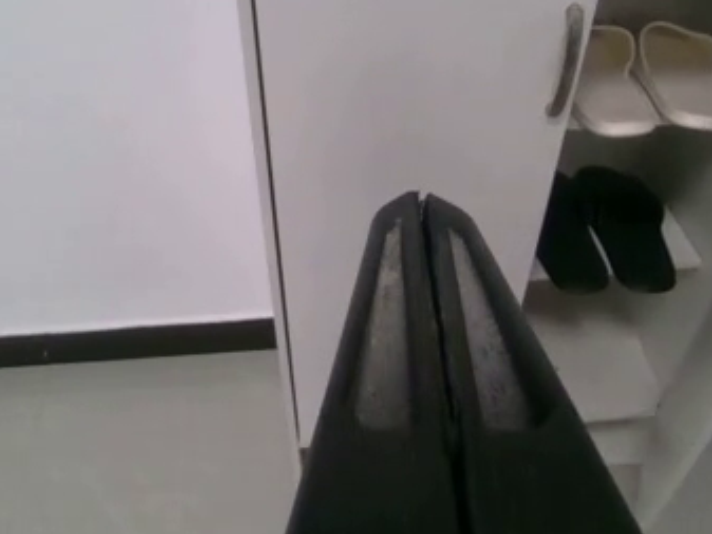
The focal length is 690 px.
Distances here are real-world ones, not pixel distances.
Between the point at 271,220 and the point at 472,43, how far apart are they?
0.645 feet

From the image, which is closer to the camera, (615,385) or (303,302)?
(303,302)

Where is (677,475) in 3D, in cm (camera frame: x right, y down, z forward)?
(38.3, 24.8, 82.8)

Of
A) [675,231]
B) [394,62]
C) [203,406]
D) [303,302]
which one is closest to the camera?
[394,62]

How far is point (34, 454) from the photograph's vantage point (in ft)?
3.077

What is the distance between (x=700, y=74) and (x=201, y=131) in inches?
20.25

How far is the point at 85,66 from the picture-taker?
719mm

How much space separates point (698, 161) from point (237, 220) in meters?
0.539

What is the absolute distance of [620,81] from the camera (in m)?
0.616

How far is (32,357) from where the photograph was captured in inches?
39.66

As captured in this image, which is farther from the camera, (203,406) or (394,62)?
(203,406)

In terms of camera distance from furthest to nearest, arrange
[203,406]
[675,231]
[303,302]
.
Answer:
[203,406] → [675,231] → [303,302]

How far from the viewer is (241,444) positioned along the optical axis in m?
0.951

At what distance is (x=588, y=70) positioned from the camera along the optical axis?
2.037 ft

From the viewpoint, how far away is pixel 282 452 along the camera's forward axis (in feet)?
3.087

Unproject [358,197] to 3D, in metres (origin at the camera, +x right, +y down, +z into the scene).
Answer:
(0.002, -0.054, 0.538)

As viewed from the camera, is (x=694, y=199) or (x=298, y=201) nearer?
(x=298, y=201)

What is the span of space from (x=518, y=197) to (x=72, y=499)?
69.2 cm

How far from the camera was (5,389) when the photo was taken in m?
1.003

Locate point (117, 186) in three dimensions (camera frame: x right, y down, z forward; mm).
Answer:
(-281, -96, 827)

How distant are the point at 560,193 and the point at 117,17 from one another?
51.1 centimetres

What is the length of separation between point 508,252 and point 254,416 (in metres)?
0.512

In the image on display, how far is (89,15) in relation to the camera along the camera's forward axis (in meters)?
0.684
